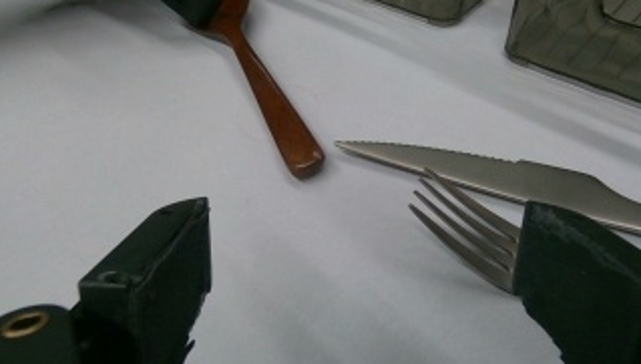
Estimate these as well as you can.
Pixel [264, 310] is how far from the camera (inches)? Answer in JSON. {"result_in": 5.6}
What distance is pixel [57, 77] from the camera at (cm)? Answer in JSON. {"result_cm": 25.2}
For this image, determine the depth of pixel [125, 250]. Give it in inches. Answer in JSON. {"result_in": 2.8}
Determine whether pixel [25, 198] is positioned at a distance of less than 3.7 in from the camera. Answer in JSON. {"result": false}
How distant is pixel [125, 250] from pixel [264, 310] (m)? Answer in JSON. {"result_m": 0.079}
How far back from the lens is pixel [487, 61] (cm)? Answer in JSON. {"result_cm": 20.9}
